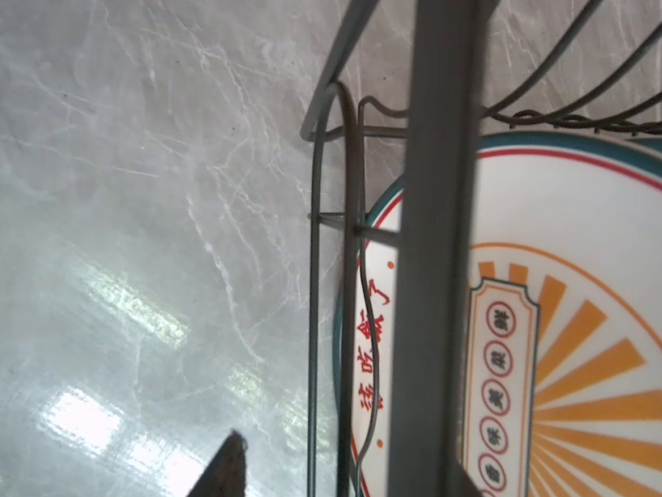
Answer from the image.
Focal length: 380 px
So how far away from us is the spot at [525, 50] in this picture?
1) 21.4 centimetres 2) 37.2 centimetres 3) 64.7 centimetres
1
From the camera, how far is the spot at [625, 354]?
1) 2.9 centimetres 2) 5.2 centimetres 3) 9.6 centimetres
3
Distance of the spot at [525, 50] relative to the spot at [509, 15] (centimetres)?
2.0 centimetres
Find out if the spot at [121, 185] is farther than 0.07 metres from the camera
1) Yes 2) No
1
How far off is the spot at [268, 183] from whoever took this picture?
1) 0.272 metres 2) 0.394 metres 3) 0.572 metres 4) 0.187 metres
4
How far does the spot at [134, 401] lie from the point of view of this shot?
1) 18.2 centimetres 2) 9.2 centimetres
1
